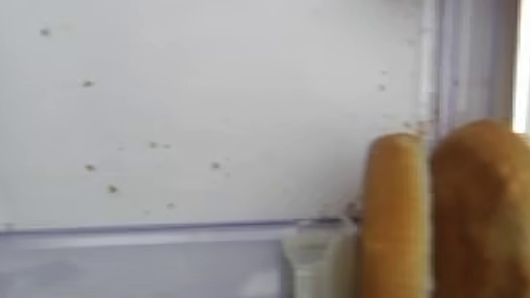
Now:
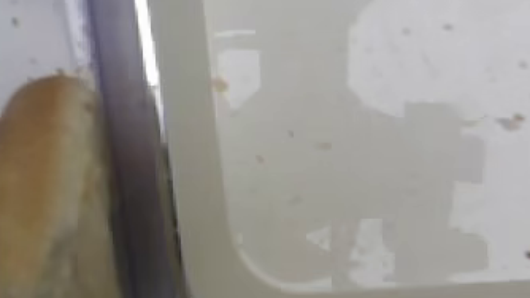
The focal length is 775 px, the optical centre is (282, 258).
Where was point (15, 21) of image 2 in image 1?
[382, 86]
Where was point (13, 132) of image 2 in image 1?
[504, 150]
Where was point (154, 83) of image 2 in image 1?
hidden
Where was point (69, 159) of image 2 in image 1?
out of view
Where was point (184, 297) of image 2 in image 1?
hidden
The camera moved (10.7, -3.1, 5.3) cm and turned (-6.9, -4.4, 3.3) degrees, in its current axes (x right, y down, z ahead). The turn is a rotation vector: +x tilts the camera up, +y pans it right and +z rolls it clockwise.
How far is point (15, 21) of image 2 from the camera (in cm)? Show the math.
Same point in image 1: (382, 86)
Lens distortion: small
Corrected for the turn = (382, 86) rotated by (6.9, 4.4, -3.3) degrees = (435, -26)
Disparity in x = 435 - 15 = 420 px
Pixels from centre = 435 - 282 = 153 px
Depth = (focal length · move right - pixels from centre · move ahead) / disparity = (775 · 10.7 - 153 · 5.3) / 420 = (8292.5 - 810.9) / 420 = 7481.6 / 420 = 17.8 cm
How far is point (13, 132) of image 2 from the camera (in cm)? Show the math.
Same point in image 1: (504, 150)
Lens distortion: small
Corrected for the turn = (504, 150) rotated by (6.9, 4.4, -3.3) degrees = (567, 33)
Disparity in x = 567 - 13 = 554 px
Pixels from centre = 567 - 282 = 285 px
Depth = (focal length · move right - pixels from centre · move ahead) / disparity = (775 · 10.7 - 285 · 5.3) / 554 = (8292.5 - 1510.5) / 554 = 6782 / 554 = 12.2 cm
